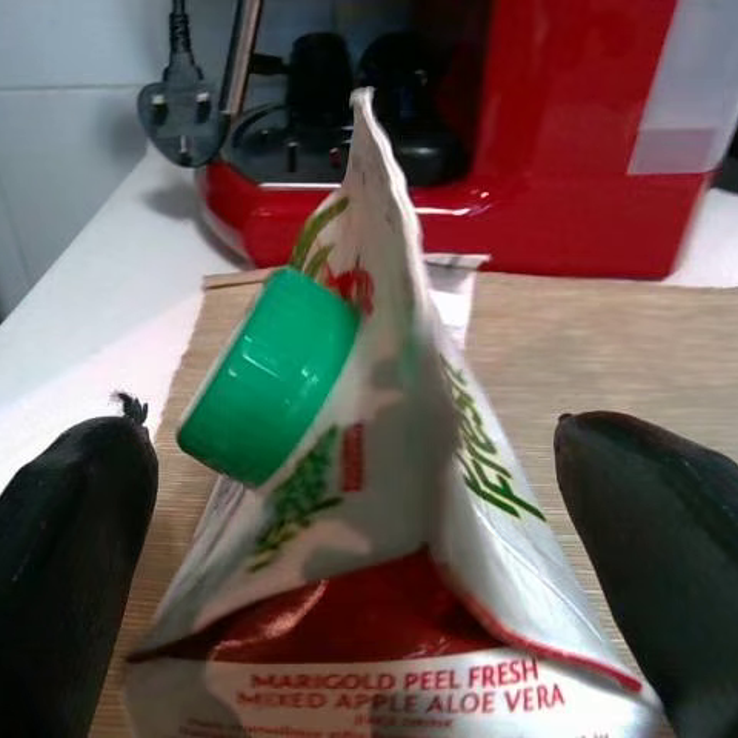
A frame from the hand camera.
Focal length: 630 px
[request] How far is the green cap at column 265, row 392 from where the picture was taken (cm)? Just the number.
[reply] 9.2
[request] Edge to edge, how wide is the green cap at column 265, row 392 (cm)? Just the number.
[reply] 1.6
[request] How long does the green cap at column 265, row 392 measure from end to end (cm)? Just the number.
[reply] 3.3
